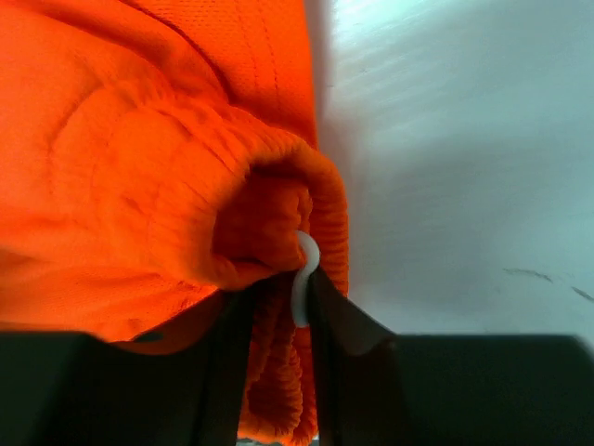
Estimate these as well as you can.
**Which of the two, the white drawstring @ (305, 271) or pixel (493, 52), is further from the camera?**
The white drawstring @ (305, 271)

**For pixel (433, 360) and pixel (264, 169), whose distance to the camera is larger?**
Pixel (264, 169)

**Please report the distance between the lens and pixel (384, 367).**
3.8 centimeters

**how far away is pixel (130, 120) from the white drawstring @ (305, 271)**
7.7 centimeters

